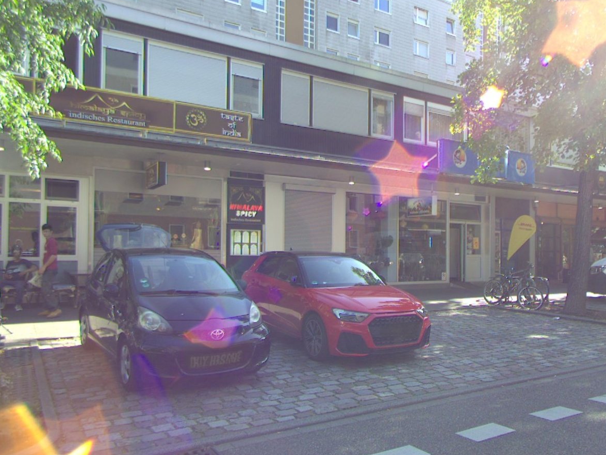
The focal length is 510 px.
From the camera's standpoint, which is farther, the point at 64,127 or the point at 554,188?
the point at 554,188

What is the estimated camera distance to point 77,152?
12.5 m

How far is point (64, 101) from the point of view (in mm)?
10511

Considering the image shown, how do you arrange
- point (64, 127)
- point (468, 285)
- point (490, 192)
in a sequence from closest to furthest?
point (64, 127), point (468, 285), point (490, 192)

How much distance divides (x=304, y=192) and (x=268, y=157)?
296 centimetres

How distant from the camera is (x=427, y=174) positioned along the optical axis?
1532cm

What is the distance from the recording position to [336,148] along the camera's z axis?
16.1 m

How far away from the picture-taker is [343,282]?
730cm

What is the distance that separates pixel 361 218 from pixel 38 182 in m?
16.9

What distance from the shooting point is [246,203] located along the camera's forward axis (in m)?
14.6

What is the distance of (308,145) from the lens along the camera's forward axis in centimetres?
1573

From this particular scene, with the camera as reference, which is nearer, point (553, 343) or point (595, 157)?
point (553, 343)

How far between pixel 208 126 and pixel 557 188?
536 inches

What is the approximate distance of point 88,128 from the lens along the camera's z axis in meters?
12.7

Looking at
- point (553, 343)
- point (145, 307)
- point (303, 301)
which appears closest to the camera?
point (145, 307)

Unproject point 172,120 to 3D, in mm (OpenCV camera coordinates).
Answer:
(-2905, -2284, 11590)

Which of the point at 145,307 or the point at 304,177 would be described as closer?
the point at 145,307

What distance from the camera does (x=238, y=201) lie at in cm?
1444

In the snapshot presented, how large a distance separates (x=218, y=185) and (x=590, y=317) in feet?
31.9

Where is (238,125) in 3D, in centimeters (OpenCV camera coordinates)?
(-154, -235, 1239)

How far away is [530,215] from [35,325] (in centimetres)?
1880

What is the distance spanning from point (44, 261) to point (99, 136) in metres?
2.66

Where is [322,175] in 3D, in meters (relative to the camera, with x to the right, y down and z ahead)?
(0.63, -1.56, 15.86)
